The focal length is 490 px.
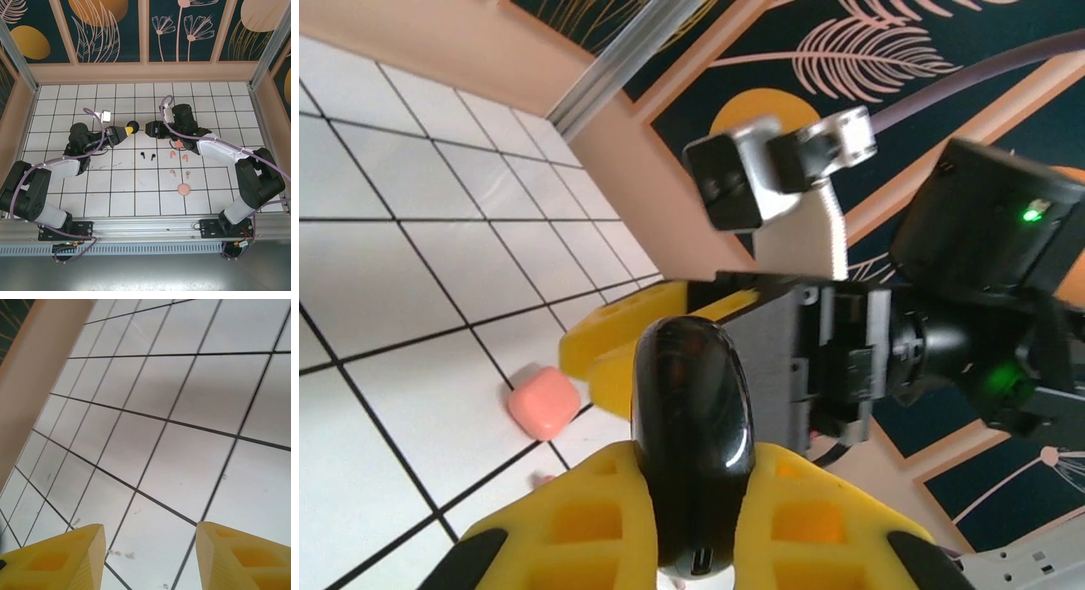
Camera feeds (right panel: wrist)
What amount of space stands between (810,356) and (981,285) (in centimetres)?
9.2

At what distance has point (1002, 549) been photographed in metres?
0.414

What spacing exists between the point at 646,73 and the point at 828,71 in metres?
0.282

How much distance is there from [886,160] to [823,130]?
0.564 meters

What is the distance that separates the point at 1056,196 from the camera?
0.621ft

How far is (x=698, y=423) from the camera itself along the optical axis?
76mm

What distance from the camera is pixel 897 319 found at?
0.215 m

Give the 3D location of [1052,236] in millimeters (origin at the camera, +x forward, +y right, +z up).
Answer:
(203, 153, 26)

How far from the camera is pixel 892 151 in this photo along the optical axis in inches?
26.91

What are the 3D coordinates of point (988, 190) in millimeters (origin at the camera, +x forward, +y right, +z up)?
(195, 121, 43)

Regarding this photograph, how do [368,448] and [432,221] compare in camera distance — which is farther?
[432,221]

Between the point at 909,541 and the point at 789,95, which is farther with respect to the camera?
the point at 789,95

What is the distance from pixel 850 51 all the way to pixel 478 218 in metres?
0.554

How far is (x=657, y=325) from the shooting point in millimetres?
93

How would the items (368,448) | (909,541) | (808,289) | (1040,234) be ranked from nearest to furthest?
1. (909,541)
2. (808,289)
3. (1040,234)
4. (368,448)

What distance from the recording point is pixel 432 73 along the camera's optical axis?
1.852 feet

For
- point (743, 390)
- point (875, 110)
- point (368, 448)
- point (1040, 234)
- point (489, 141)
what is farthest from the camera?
point (875, 110)

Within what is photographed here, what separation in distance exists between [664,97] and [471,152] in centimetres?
36.2

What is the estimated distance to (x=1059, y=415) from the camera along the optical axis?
223 mm

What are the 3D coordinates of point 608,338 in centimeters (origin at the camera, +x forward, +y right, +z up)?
(19.8, -3.3, -1.7)

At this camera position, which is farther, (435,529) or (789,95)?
(789,95)

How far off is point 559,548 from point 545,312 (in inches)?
15.81

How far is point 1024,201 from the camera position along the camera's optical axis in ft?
0.625
